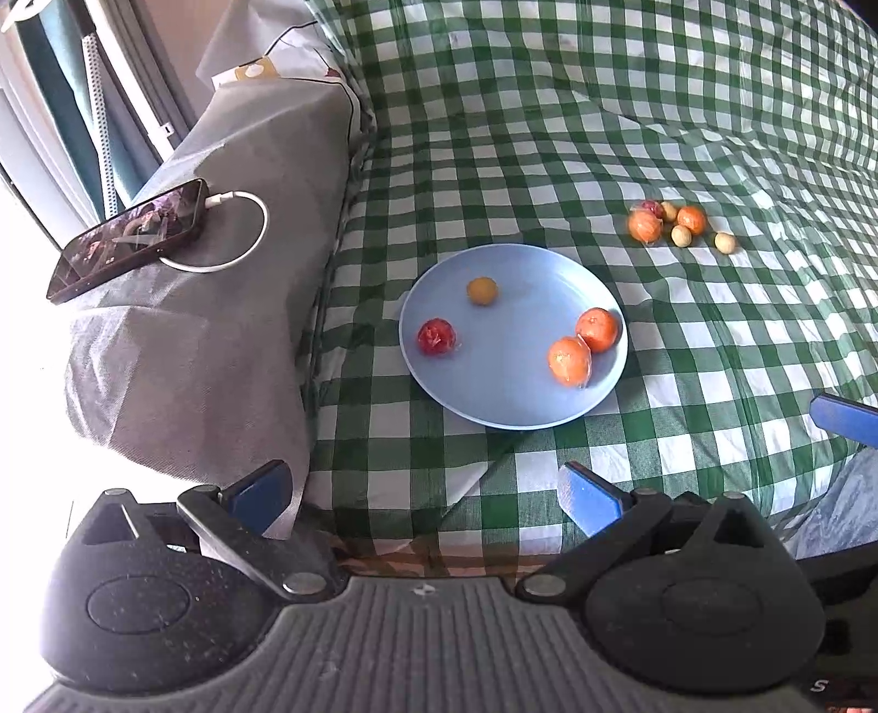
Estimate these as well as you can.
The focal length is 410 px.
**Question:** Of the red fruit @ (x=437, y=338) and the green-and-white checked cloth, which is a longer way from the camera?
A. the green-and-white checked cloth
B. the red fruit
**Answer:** A

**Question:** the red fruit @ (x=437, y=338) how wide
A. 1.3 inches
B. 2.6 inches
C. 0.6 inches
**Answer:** A

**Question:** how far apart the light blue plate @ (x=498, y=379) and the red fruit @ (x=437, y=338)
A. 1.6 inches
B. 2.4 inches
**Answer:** B

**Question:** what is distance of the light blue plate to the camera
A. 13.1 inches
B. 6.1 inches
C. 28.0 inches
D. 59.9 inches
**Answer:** A

